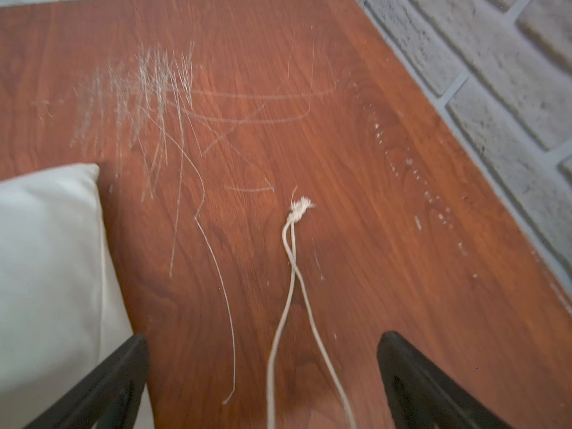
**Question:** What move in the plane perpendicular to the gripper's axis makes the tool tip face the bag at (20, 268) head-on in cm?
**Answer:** left 11.9; up 1.3

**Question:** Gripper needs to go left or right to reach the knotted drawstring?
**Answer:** right

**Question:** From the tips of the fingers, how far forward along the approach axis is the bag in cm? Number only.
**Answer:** 2.8

